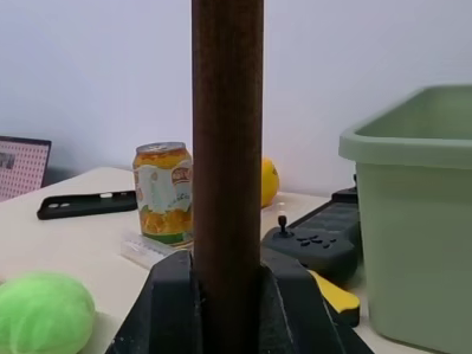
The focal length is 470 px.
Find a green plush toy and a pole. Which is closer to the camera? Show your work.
Green plush toy: at (28, 317), depth: about 31.8 cm
Pole: at (227, 174), depth: about 7.8 cm
Compare the depths: 7.8 < 31.8
Answer: pole
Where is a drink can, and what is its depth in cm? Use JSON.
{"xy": [162, 191], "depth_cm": 49.5}
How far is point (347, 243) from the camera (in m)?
0.412
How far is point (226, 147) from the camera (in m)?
0.077
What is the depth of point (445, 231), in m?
0.279
